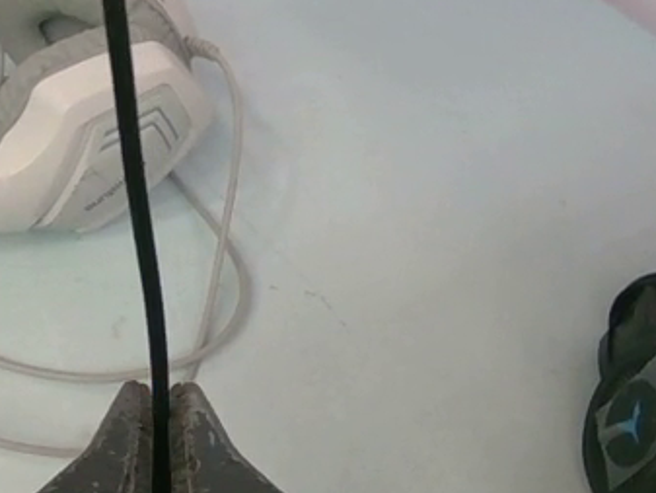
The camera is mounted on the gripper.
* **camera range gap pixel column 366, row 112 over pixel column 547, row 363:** 101 millimetres
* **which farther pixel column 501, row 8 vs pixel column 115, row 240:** Pixel column 501, row 8
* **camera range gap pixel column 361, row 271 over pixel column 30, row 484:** 131 millimetres
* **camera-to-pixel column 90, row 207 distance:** 401 millimetres
